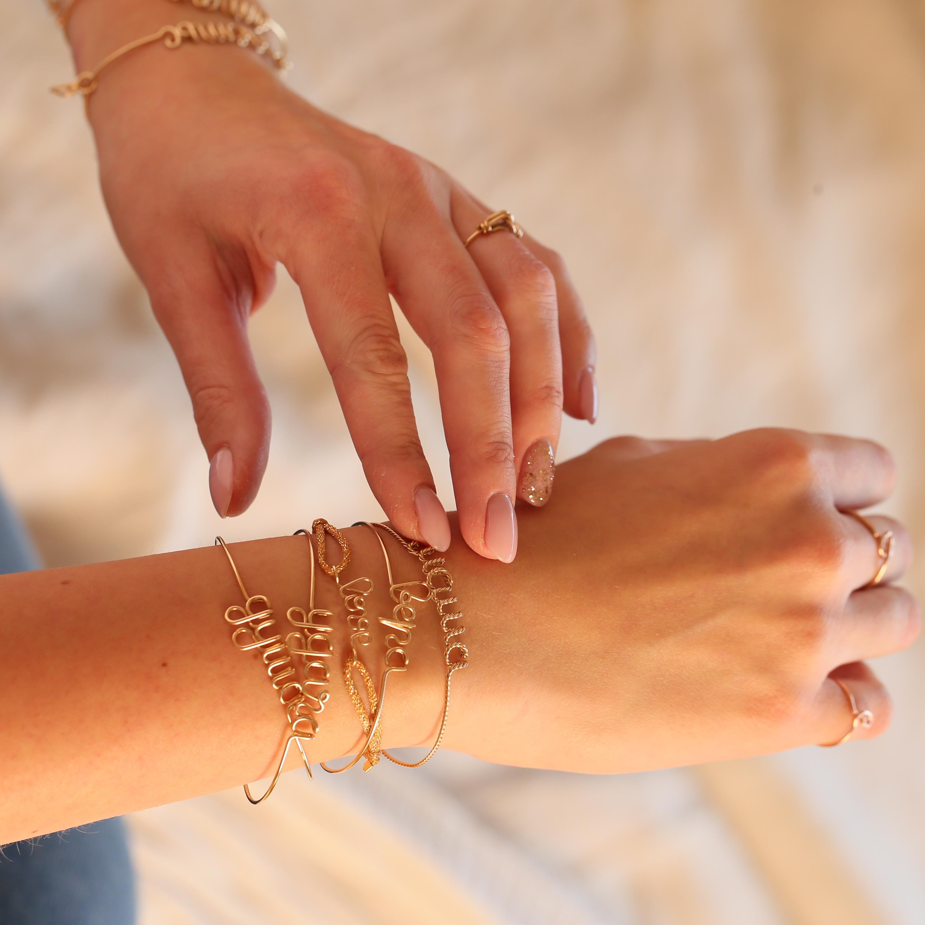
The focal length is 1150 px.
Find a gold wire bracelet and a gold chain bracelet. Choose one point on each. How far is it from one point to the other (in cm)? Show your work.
Gold wire bracelet: pixel (274, 667), depth ≈ 26.5 cm
Gold chain bracelet: pixel (445, 623), depth ≈ 28.3 cm
Difference across the image ≈ 4.0 cm
Depth difference = 28.3 − 26.5 = 1.8 cm
Distance = √(difference across the image² + depth difference²) = √(4.0² + 1.8²) = 4.4 cm
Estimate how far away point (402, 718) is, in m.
0.28
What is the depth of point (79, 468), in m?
0.41
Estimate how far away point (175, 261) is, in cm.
31.6
